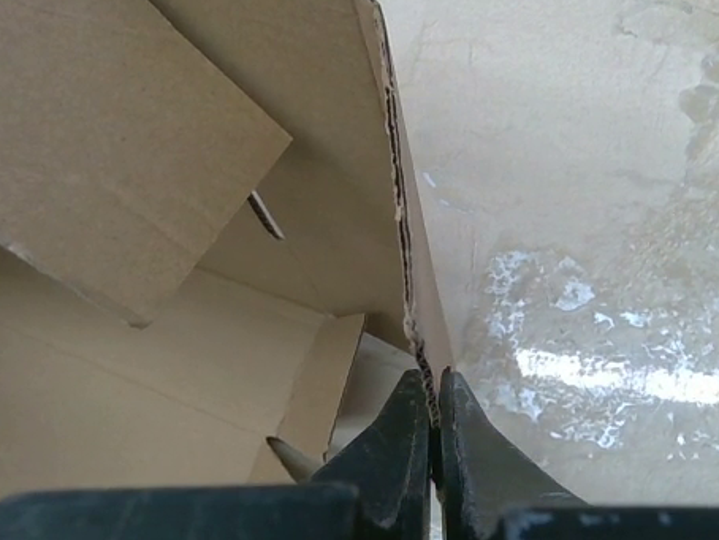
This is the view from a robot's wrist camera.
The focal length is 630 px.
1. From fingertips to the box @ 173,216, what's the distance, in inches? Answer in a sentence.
The distance separating the box @ 173,216 from the fingertips is 2.7 inches.
